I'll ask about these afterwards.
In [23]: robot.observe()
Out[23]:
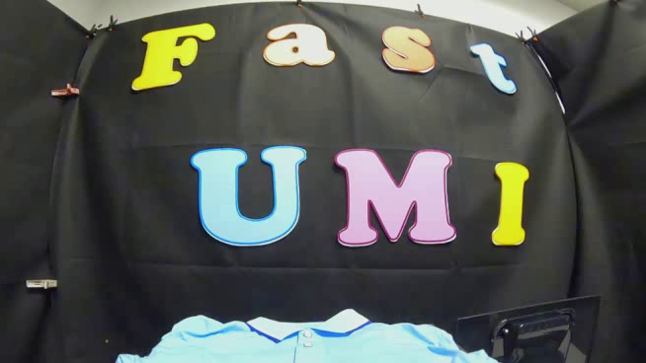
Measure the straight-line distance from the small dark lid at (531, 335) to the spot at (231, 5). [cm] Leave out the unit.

146.9

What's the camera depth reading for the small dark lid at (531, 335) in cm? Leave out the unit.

43.1

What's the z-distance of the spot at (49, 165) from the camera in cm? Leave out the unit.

80.6

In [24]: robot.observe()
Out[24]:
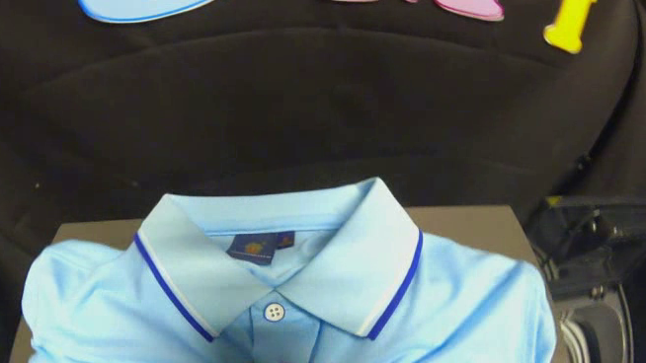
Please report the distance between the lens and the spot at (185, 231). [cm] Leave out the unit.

18.7

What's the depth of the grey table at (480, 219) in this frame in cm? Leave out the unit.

23.6

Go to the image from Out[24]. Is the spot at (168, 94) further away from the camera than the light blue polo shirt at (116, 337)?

Yes.

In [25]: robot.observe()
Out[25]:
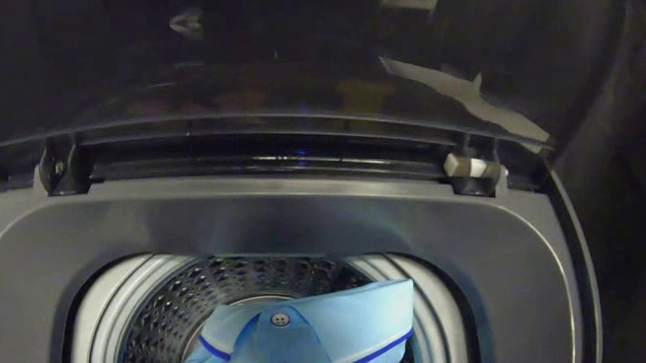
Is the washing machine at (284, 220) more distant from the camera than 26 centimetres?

No.

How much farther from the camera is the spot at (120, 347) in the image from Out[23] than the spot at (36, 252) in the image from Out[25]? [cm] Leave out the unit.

61.8

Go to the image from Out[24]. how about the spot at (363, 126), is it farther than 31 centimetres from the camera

Yes.

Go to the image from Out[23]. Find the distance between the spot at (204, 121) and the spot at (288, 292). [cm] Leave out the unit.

64.4

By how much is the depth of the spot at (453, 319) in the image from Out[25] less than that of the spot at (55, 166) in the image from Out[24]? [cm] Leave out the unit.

37.6

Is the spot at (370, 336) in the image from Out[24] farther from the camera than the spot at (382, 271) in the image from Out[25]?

No.

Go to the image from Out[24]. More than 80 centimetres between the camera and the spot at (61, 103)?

No.

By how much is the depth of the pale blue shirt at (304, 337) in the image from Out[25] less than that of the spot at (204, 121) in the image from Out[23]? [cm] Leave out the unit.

80.6

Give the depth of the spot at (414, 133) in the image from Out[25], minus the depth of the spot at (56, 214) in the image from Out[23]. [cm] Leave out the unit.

-62.4

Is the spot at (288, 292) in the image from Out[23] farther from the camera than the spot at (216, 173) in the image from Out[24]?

Yes.

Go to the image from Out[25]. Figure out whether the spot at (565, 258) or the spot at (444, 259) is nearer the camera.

spot at (565, 258)

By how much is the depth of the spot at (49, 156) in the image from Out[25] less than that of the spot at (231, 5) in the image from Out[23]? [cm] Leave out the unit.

93.5

